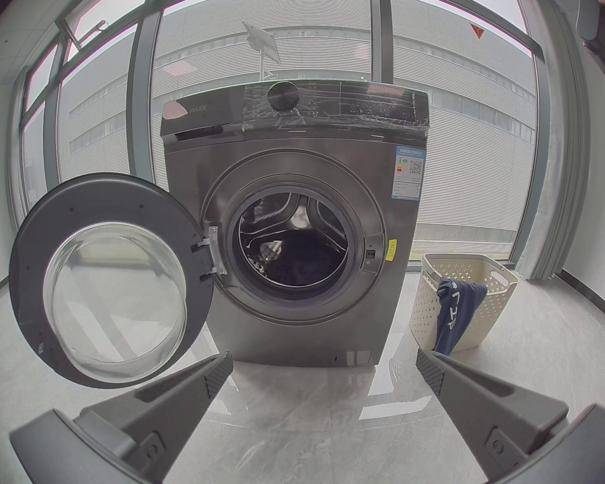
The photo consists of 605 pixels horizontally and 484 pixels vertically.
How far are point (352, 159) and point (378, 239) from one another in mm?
186

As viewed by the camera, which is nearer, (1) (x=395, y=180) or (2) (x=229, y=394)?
(1) (x=395, y=180)

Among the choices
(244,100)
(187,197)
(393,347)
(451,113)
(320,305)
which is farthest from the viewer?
(451,113)

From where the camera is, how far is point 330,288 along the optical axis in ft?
1.620

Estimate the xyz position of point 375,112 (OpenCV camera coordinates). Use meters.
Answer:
(0.135, -0.252, 0.326)

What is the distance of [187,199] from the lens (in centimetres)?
43.7

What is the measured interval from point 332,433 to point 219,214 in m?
0.673

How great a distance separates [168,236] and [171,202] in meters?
0.069

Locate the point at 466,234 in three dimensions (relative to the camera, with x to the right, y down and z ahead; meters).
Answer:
(1.249, -0.082, 1.210)

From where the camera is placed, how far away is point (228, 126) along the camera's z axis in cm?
36.1

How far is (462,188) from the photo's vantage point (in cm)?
108.5

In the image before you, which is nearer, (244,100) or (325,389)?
(244,100)

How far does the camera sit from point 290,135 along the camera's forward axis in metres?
0.366

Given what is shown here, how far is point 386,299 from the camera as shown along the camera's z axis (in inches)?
19.24

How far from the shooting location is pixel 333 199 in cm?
41.3

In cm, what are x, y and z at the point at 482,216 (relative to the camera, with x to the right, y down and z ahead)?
(136.5, -22.4, 114.2)

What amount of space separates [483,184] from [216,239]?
1.675 meters

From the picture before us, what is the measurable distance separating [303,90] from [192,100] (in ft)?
0.785

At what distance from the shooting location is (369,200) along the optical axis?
1.329ft

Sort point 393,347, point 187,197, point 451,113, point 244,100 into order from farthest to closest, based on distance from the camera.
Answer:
1. point 451,113
2. point 393,347
3. point 187,197
4. point 244,100

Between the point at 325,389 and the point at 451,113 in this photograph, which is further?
the point at 451,113

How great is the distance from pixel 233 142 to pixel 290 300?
0.411 meters

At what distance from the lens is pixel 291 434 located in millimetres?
414
